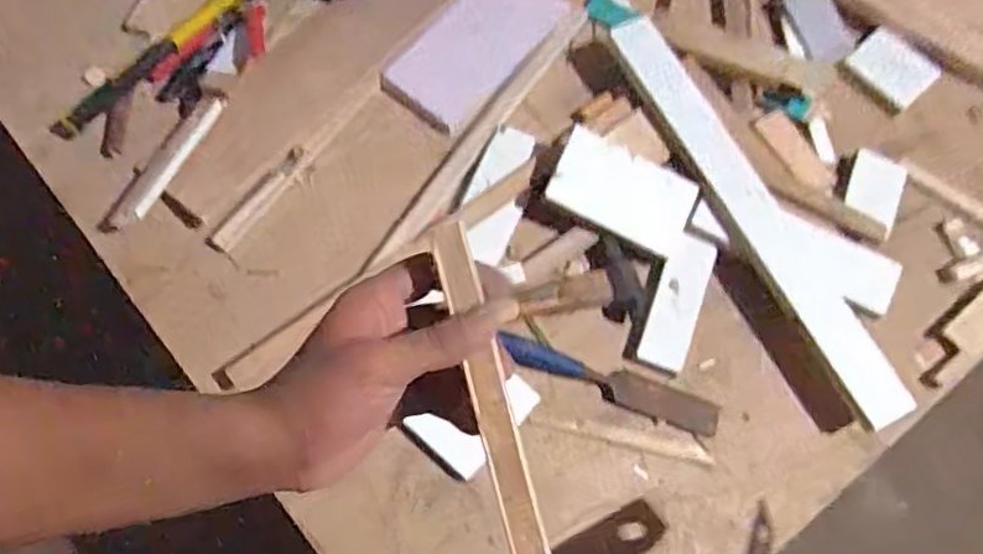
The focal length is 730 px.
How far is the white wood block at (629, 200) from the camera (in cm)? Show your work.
Opposite edges: (554, 162), (685, 228)
True size ≈ 15.2 cm
Apparent size = √((685 − 554)² + (228 − 162)²) = 147 px
Depth = focal length × true size / apparent size = 730 × 15.2 / 147 = 75.5 cm
